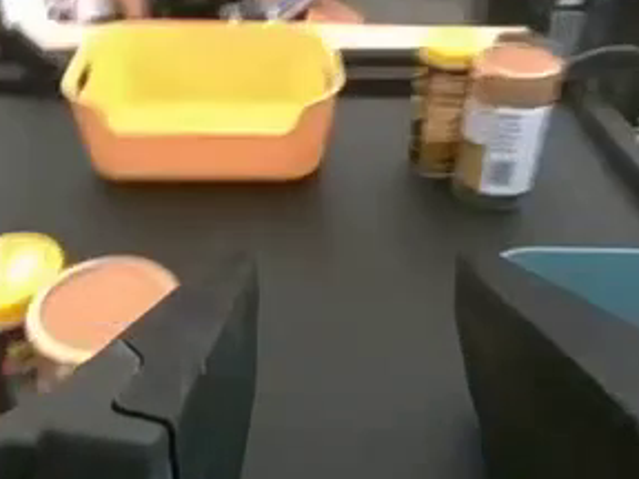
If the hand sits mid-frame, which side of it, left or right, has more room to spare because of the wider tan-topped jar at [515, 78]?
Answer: left
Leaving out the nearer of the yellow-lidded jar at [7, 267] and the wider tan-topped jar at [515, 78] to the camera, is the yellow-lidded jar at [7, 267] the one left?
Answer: no
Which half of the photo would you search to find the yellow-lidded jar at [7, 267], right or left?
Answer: left
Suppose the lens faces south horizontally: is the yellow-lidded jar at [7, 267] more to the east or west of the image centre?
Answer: east
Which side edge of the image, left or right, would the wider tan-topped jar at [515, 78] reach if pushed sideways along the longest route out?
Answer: left
